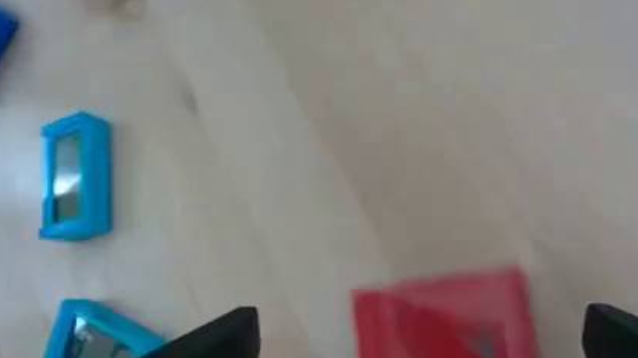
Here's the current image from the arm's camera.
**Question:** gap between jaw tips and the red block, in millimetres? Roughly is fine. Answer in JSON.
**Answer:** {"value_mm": 47}

